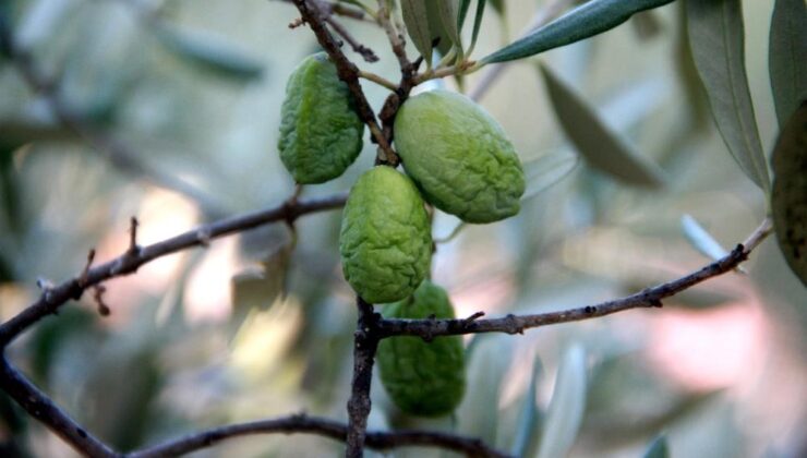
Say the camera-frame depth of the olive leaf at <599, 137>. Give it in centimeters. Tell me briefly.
Maybe 30.7 centimetres.

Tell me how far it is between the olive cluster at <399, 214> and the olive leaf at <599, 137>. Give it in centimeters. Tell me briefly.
My estimate is 10.6 centimetres.

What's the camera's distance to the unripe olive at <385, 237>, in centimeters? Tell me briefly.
21.0 centimetres or so.

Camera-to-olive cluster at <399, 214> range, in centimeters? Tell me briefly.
Roughly 21.1 centimetres from the viewpoint.

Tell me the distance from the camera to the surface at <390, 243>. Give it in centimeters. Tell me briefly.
Somewhere near 21.0 centimetres.

